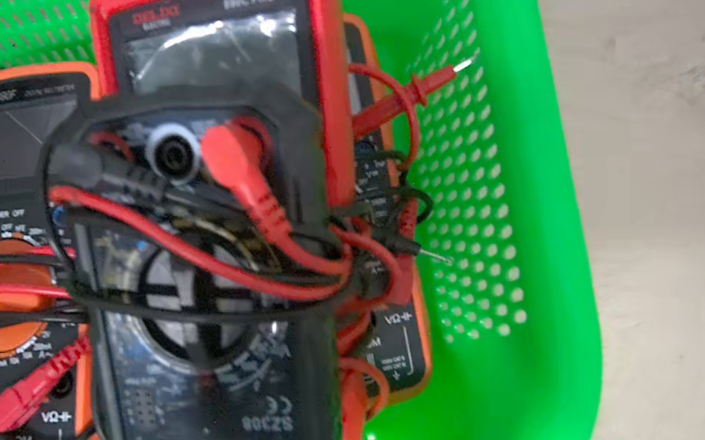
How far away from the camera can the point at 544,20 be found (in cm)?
30.9

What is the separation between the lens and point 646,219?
0.926ft

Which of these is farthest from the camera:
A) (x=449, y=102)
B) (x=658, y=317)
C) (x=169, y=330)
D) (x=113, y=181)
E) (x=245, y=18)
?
(x=658, y=317)

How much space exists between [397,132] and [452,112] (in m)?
0.032

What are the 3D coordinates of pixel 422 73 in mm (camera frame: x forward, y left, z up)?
(257, -32, 64)

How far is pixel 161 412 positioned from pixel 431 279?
155 millimetres

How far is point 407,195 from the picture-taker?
236mm

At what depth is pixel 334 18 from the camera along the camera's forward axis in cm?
16.7

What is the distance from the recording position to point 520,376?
0.179 metres

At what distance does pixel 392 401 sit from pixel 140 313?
0.143 meters

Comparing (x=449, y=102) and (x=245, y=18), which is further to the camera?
(x=449, y=102)

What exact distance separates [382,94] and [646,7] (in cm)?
16.4

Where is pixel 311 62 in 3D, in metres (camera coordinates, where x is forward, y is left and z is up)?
(0.161, 0.014, 0.044)

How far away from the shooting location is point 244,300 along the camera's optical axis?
12.0cm

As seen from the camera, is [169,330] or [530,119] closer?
[169,330]

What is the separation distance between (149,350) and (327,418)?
0.050 meters

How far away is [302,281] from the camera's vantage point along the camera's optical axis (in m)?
0.116

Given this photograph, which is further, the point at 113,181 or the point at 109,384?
the point at 109,384

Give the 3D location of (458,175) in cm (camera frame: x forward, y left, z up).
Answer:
(22.3, -4.3, 1.6)

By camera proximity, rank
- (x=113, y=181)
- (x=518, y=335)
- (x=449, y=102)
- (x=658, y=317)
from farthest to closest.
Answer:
(x=658, y=317), (x=449, y=102), (x=518, y=335), (x=113, y=181)

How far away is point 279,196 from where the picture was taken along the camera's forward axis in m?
0.117

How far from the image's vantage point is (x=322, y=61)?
160 mm
